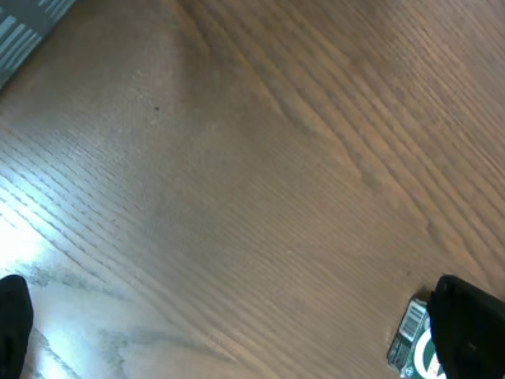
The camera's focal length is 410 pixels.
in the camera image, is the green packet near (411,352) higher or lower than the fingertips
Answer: In the camera image, the green packet near (411,352) appears lower than the fingertips.
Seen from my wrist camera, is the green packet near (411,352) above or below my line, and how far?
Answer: Nudge it 0.239 m down.
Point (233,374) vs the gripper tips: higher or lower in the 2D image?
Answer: In the 2D image, point (233,374) appears lower than the gripper tips.
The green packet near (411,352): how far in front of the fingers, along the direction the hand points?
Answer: Around 0.174 m to go.
